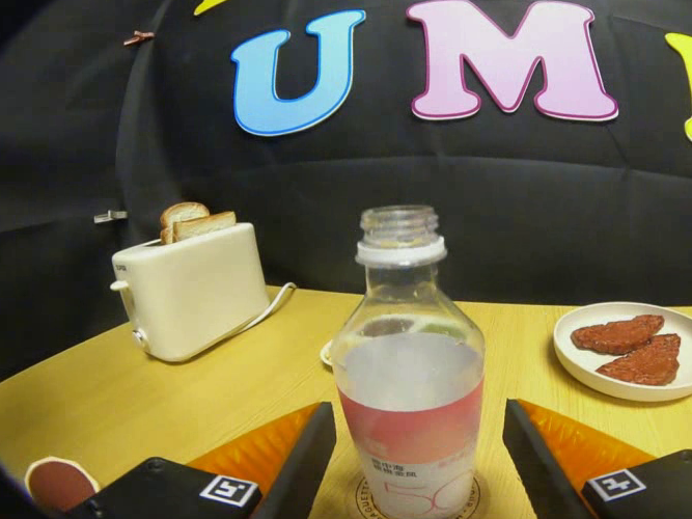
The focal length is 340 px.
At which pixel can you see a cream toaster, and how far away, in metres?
(191, 292), 0.402 metres

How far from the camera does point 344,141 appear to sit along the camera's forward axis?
566 mm

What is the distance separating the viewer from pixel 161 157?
0.816 meters

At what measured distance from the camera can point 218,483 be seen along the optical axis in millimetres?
73

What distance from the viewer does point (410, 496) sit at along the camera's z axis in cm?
11.0

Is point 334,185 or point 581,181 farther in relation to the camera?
point 334,185

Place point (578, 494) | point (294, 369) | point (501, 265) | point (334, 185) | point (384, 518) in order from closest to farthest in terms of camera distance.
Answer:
point (578, 494), point (384, 518), point (294, 369), point (501, 265), point (334, 185)

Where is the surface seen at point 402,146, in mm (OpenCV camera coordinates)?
(84, -213, 526)

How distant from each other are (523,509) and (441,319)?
5.95 inches

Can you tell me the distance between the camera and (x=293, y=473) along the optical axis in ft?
0.290

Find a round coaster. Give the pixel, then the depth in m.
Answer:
(466, 517), 0.124 m

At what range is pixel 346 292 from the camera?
63.9 centimetres

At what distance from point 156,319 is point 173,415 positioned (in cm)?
13.9

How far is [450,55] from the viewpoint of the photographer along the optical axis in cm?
45.0

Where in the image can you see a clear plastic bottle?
[411,381]

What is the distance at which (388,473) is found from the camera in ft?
0.360

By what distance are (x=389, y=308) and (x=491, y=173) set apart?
459 mm

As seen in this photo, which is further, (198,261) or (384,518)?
(198,261)

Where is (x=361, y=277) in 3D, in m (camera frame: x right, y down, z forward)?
(0.028, 0.037, 0.616)

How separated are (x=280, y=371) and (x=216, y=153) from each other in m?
0.593
